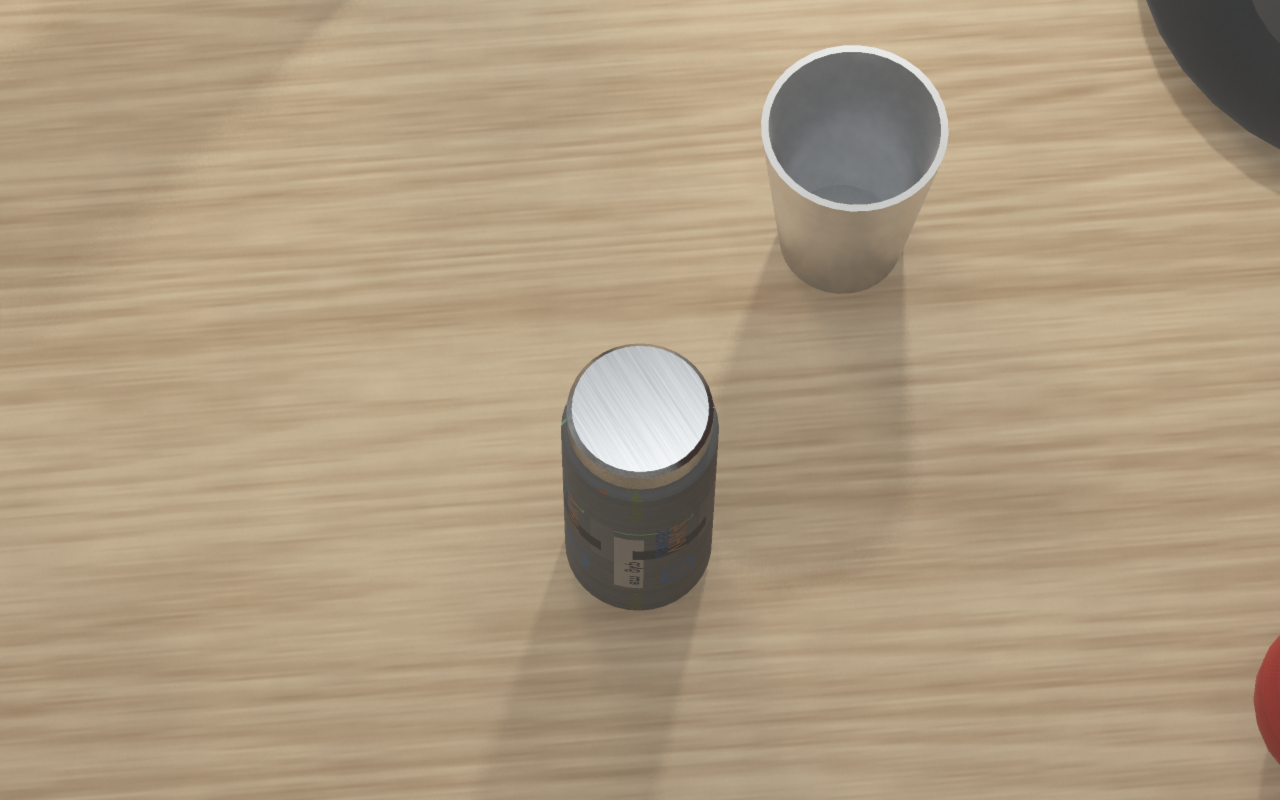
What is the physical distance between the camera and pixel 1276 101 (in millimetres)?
1607

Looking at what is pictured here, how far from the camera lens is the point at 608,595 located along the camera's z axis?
150.8 centimetres

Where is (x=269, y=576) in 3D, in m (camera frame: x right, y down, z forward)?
(-0.156, 0.074, 1.528)

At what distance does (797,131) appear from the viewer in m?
1.55

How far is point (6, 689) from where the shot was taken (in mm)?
1507

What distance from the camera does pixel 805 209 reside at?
1.50 m

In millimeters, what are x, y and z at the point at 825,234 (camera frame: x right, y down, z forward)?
(77, -69, 1515)

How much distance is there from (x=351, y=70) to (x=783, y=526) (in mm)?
290

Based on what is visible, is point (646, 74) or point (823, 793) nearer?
point (823, 793)

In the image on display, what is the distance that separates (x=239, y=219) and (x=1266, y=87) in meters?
0.46

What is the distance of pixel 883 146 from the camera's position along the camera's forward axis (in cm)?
156.3

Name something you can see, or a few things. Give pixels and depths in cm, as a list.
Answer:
- cup [850, 156]: 157.9 cm

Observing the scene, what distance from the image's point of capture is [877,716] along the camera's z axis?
150.5 cm

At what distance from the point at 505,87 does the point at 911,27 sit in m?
0.18

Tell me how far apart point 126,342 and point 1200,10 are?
499 millimetres

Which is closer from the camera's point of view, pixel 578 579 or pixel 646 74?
pixel 578 579

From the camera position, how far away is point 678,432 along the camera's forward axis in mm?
1395

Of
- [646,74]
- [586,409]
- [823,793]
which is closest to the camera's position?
[586,409]
